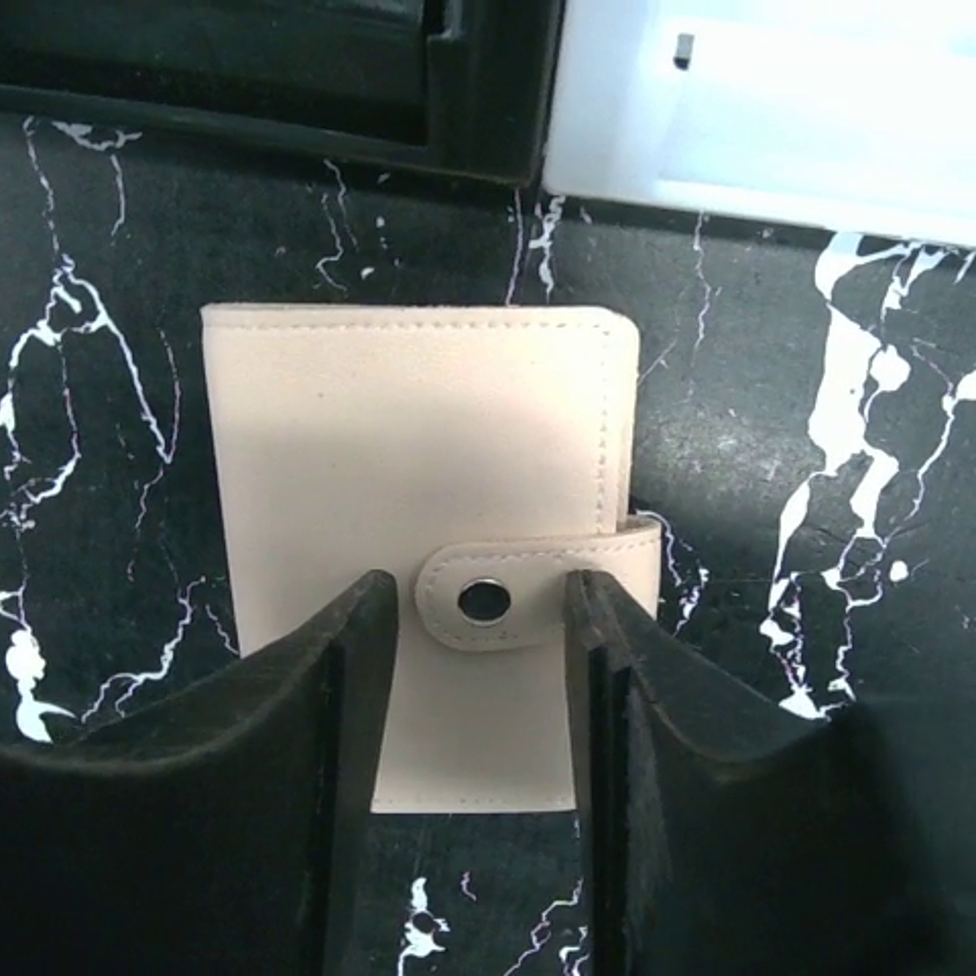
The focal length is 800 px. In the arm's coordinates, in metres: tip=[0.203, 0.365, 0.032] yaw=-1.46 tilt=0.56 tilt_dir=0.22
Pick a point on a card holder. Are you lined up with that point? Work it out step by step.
Card holder: pixel (444, 448)
Spot straight below the gripper: (480, 585)
Gap right in the picture ~ -0.006 m
Gap up in the picture ~ 0.026 m
Picture right, in the arm's axes = (cos(yaw), sin(yaw)) = (cos(-1.46), sin(-1.46)) = (0.111, -0.994)
Picture up, in the arm's axes = (-sin(yaw), cos(yaw)) = (0.994, 0.111)
Move = gap right * picture right + gap up * picture up = -0.006 * (0.111, -0.994) + 0.026 * (0.994, 0.111) = (0.025, 0.009) m
Goal = tip + move = (0.203, 0.365) + (0.025, 0.009) = (0.228, 0.374) m
Distance to move = sqrt(0.025**2 + 0.009**2) = 0.027 m
Lined up (within 0.02 m)? 0.027 >= 0.02, so no
